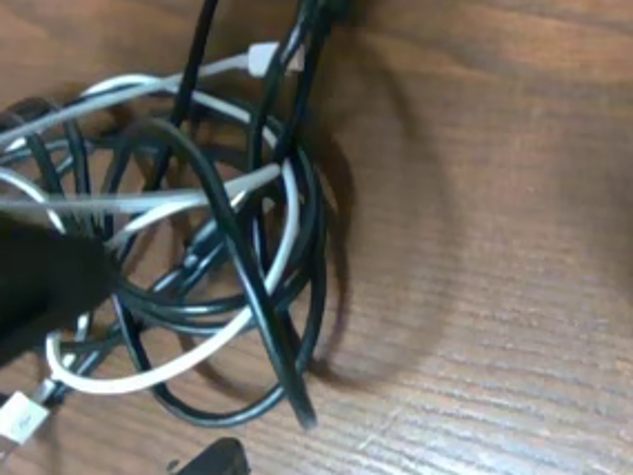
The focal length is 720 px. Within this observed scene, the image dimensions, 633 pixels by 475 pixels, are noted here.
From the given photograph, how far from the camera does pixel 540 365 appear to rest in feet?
0.62

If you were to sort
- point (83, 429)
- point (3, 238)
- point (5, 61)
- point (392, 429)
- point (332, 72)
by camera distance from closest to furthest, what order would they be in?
point (3, 238), point (392, 429), point (332, 72), point (83, 429), point (5, 61)

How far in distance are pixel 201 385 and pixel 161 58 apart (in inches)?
4.70

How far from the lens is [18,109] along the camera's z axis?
0.30 m

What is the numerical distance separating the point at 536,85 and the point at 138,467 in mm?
176

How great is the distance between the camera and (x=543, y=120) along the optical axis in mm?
200

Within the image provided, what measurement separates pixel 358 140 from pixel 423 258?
0.04 metres

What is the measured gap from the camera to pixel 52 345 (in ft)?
0.86

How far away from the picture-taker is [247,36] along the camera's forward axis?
258 mm

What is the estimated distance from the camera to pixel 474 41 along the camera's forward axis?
215 mm

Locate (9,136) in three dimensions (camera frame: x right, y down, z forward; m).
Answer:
(-0.104, -0.035, 0.268)

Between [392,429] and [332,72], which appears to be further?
[332,72]

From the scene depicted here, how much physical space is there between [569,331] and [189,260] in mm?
120

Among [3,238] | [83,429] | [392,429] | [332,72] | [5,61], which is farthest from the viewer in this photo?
[5,61]

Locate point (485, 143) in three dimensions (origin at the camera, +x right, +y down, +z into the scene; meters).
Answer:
(0.050, -0.028, 0.208)

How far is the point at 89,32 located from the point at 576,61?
0.19m

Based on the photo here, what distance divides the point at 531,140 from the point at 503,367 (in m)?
0.07

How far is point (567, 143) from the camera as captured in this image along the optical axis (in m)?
0.20

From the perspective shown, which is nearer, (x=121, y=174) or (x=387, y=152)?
(x=387, y=152)

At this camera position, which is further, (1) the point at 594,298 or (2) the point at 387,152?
(2) the point at 387,152

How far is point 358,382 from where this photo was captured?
214mm

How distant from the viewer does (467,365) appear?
0.20m

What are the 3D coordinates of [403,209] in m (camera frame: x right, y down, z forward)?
(0.027, -0.008, 0.217)
